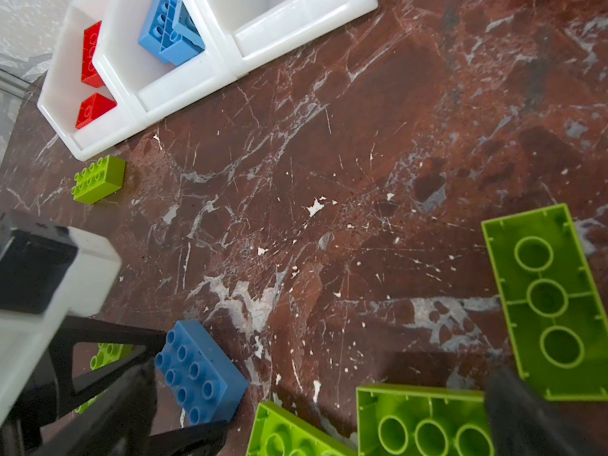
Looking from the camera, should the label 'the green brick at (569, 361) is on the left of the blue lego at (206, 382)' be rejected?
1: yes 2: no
1
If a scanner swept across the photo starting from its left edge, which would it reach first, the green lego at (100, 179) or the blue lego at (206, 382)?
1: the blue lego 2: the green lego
2
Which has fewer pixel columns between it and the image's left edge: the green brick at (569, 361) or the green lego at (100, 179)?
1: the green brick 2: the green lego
2
